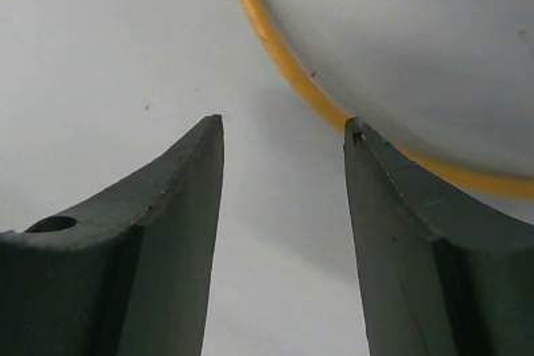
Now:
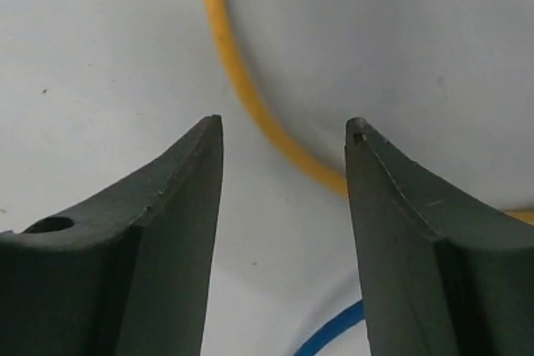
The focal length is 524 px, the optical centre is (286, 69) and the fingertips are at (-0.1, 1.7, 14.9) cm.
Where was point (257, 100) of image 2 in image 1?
[315, 90]
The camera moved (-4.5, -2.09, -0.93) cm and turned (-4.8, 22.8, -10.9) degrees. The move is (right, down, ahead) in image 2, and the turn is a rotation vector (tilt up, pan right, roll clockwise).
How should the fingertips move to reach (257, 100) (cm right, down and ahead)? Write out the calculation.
In image 1: (315, 90)
Lens distortion: small
With the camera's turn undone = (315, 90) rotated by (4.8, -22.8, 10.9) degrees = (100, 30)
Disparity in x = 100 - 257 = -157 px
Pixels from centre = 100 - 286 = -186 px
Depth = (focal length × move right - pixels from centre × move ahead) / disparity = (524 × (-4.5) - (-186) × (-0.93)) / (-157) = (-2358 - 172.98) / (-157) = -2530.98 / (-157) = 16.1 cm
Right of the camera = (x - centre x) × depth / focal length = (257 - 286) × 16.1 / 524 = -0.9 cm
Down from the camera = (y - centre y) × depth / focal length = (100 - 69) × 16.1 / 524 = 1.0 cm
Offset = (right, down, depth) - fingertips = (-0.9, 1.0, 16.1) - (-0.1, 1.7, 14.9) = (-0.8, -0.7, 1.2) cm
Between the fingers? maybe
